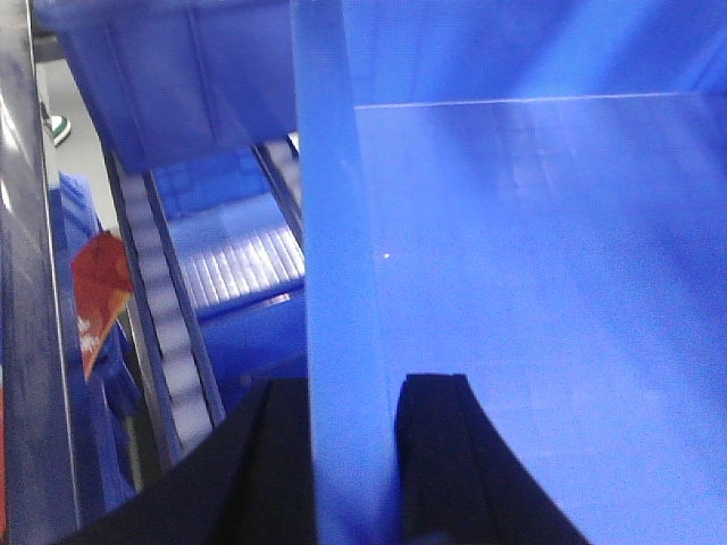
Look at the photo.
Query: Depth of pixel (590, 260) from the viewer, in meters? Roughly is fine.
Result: It's 0.31 meters away.
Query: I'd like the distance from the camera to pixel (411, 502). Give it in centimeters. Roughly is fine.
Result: Close to 8 centimeters.
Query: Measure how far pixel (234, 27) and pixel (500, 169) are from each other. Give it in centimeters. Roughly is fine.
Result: Roughly 27 centimeters in a straight line.
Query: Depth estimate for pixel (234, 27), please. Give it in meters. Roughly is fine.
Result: That's 0.47 meters.
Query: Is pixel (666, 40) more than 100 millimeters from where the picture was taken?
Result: Yes
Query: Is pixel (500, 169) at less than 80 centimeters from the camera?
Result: Yes
